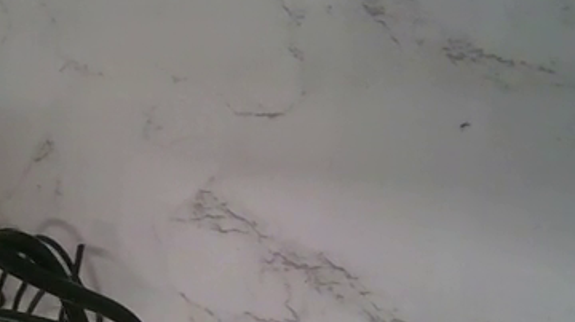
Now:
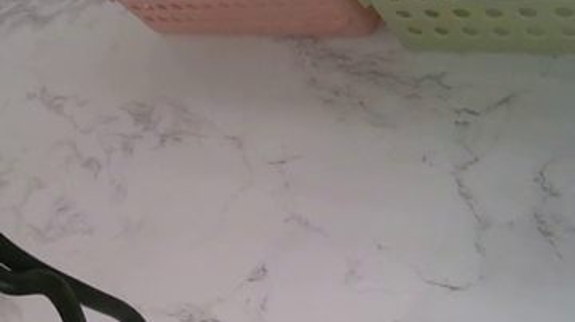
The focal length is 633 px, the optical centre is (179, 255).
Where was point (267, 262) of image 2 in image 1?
[51, 132]
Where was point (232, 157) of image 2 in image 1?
out of view
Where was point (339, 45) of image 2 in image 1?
out of view
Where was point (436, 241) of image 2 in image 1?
[242, 55]
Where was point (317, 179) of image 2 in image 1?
[86, 4]
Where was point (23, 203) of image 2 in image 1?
out of view
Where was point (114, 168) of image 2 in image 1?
out of view
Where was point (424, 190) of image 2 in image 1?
out of view
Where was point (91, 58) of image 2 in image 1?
out of view
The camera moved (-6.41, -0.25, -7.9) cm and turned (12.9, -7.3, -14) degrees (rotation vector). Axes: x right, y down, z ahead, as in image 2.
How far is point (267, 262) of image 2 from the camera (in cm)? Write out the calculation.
Match in image 1: (51, 132)
Lens distortion: small
With the camera's turn undone = (51, 132) rotated by (-12.9, 7.3, 14) degrees = (150, 259)
Shift in x = 150 - 267 = -117 px
Pixels from centre = 150 - 179 = -29 px
Depth = (focal length × move right - pixels from centre × move ahead) / shift = (633 × (-6.41) - (-29) × (-7.9)) / (-117) = (-4057.53 - 229.1) / (-117) = -4286.63 / (-117) = 36.6 cm
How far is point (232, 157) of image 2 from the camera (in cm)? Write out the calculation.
Match in image 1: out of view, so can't triangulate
Depth ≈ 40.7 cm
